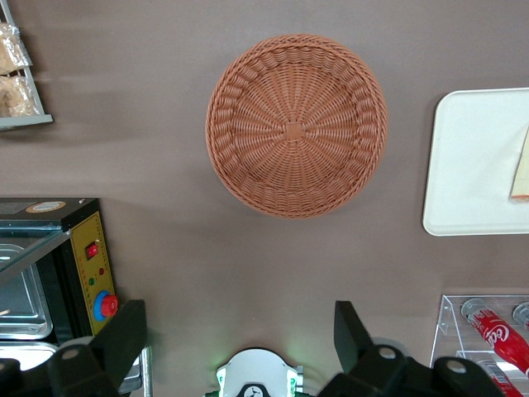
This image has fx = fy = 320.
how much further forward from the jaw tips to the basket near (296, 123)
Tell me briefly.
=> Roughly 41.4cm.
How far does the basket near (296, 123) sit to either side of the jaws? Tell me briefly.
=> For the basket near (296, 123): 6.5cm right.
